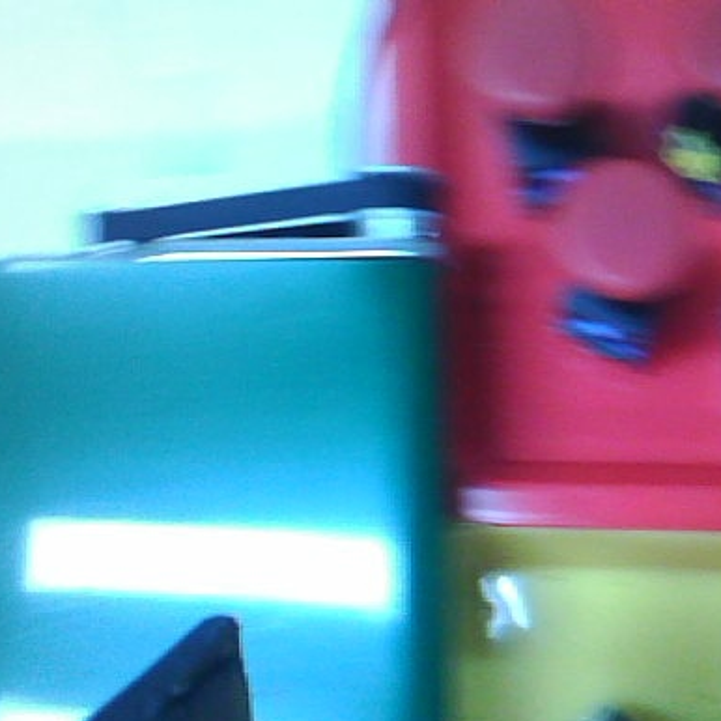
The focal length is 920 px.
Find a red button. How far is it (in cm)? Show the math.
Position in the image: (626, 232)
Endpoints: (555, 230), (697, 230)
Size in pixels = 697 - 555 = 142 px
Physical size ≈ 3.7 cm
Distance from the camera = focal length · physical size / size in pixels = 920 · 3.7 / 142 = 24.0 cm
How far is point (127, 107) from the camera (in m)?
0.349
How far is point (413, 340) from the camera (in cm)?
25.0
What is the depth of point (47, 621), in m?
0.247
